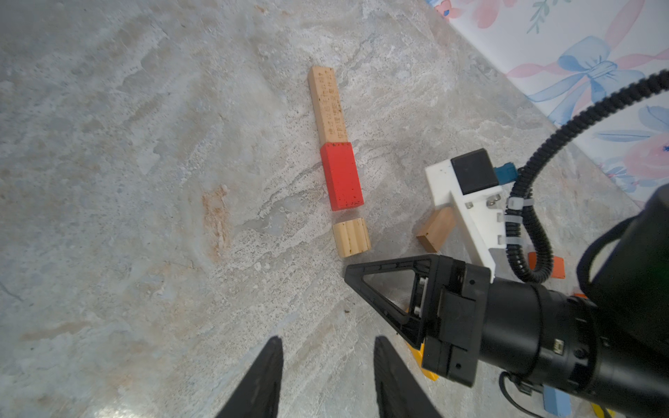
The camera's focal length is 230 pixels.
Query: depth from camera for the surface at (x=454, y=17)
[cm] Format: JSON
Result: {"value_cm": 38.1}
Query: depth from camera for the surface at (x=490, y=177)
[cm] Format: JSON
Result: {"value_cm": 17.2}
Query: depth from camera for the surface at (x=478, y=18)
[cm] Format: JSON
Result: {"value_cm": 37.7}
